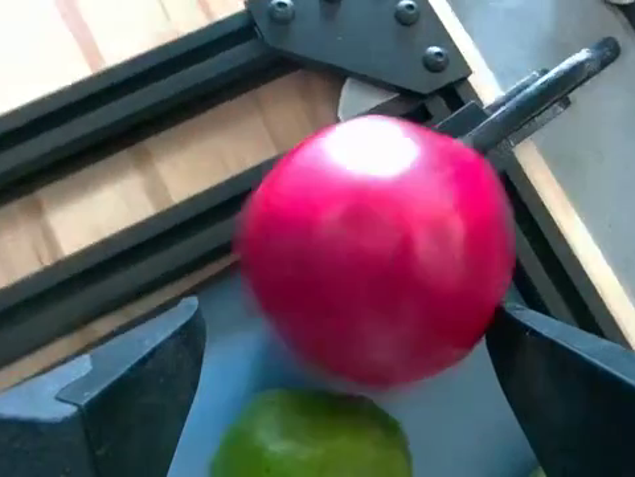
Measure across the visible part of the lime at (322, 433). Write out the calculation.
Real span: about 4.7 cm
Edge pixels: (225, 433), (404, 433)
Apparent span = 404 - 225 = 179 px
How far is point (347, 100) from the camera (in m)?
0.155
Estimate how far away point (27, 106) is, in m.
0.154
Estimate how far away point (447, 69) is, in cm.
15.3
